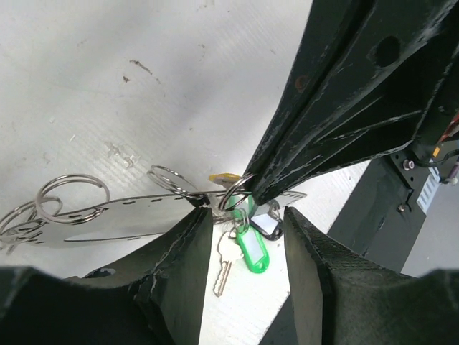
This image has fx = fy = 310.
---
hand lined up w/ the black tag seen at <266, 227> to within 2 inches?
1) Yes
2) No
2
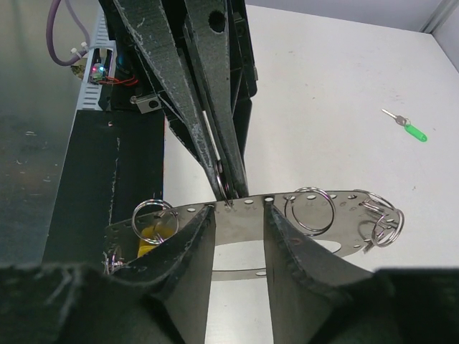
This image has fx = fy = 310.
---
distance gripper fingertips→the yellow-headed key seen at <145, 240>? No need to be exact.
2 inches
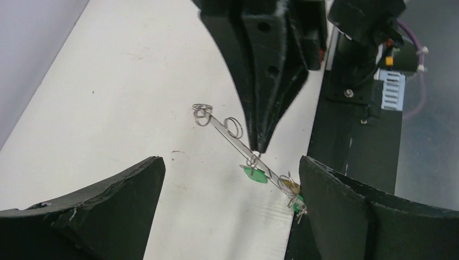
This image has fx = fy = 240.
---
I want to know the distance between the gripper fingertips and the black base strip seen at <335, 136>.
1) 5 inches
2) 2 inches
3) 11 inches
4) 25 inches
3
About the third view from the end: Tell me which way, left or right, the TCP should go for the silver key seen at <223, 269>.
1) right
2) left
2
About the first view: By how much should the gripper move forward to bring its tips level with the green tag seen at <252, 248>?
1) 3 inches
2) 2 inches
2
